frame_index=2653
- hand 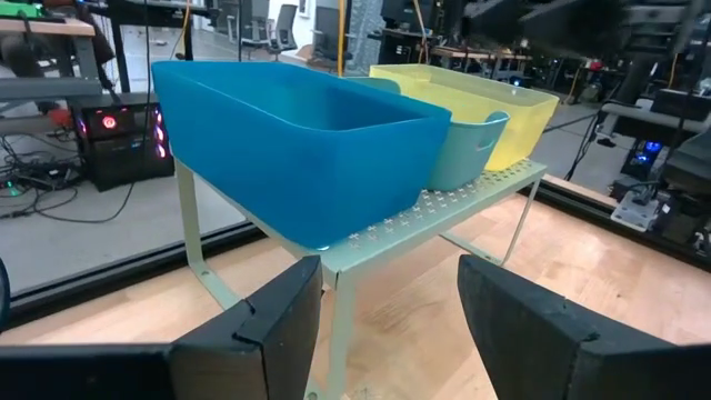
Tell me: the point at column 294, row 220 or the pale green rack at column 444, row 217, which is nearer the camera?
the point at column 294, row 220

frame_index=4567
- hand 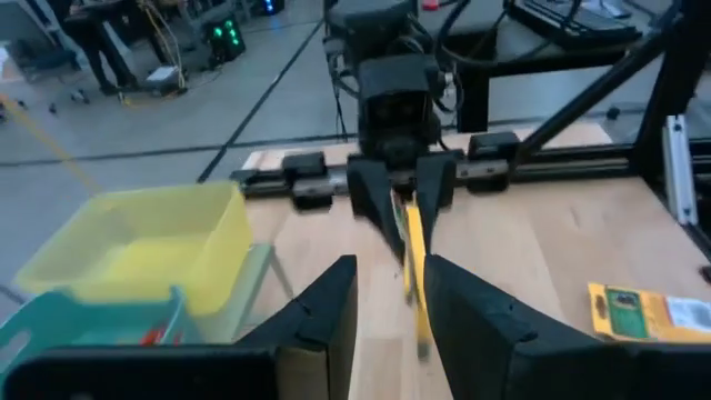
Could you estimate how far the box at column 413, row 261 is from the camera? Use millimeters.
roughly 206 millimeters

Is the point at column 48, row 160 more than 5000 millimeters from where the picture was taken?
no

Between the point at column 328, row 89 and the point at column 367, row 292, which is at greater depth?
the point at column 328, row 89

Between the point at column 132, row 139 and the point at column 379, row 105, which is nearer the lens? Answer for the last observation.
the point at column 379, row 105

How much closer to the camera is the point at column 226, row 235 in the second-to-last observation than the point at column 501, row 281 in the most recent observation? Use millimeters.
63 millimeters

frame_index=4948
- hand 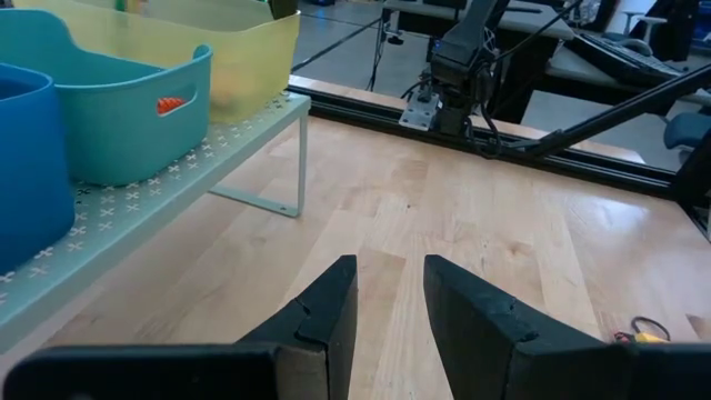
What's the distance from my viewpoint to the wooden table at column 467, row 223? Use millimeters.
roughly 434 millimeters

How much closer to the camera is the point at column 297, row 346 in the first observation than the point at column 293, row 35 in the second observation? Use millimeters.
4697 millimeters

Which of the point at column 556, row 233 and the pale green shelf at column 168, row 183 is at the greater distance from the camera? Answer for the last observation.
the point at column 556, row 233

